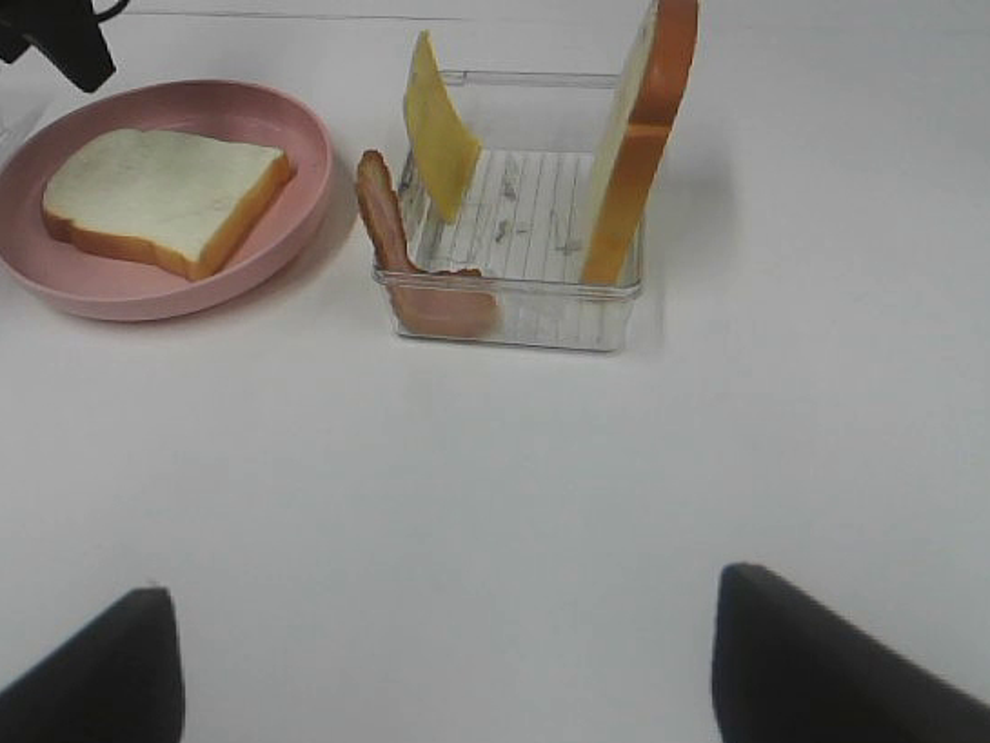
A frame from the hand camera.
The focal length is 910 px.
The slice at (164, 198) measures 0.127 meters across.
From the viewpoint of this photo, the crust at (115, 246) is 0.520 meters away.
